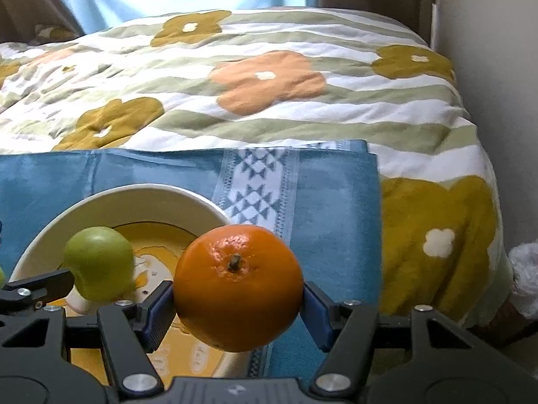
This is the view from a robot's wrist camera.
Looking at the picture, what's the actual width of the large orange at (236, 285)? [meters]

0.051 meters

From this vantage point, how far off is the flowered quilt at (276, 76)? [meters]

0.733 meters

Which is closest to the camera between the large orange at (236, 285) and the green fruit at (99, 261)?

The large orange

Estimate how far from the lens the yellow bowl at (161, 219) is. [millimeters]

262 millimeters

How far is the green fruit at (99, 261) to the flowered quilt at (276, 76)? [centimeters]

66.1 centimeters

